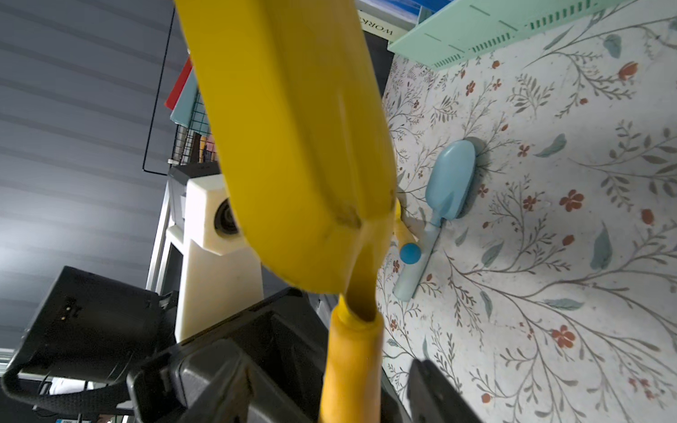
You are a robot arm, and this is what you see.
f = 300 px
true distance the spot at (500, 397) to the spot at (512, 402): 1 cm
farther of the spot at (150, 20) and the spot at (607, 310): the spot at (150, 20)
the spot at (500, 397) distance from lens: 27 cm
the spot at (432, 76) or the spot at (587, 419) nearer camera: the spot at (587, 419)
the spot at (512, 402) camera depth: 26 cm
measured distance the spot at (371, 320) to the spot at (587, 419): 21 cm
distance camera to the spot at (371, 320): 10 cm
